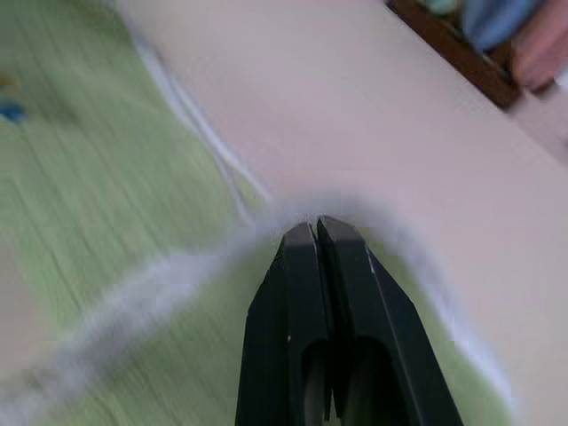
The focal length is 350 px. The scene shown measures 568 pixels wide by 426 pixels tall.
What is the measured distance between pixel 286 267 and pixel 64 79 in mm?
182

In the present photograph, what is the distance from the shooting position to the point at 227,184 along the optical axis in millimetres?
181

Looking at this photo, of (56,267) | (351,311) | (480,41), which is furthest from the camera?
(480,41)

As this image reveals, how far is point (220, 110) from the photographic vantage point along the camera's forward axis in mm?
216

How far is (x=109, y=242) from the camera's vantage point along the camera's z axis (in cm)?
13.9

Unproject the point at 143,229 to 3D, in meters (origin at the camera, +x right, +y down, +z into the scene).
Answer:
(-0.057, 0.007, 0.147)

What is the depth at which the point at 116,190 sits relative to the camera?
155mm

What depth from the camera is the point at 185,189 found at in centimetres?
16.9

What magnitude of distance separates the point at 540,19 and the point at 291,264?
16.90 inches

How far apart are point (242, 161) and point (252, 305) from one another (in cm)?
13.9

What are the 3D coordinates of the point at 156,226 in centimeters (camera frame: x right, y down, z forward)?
(-5.3, 0.6, 15.0)

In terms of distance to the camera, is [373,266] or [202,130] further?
[202,130]

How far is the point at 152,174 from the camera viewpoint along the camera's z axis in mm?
167

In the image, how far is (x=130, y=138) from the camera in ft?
0.58

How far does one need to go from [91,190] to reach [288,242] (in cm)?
11.2

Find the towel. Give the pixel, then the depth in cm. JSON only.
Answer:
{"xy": [107, 177], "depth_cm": 15.8}

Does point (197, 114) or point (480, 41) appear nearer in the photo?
point (197, 114)

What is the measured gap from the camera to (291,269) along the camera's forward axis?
7.0 cm
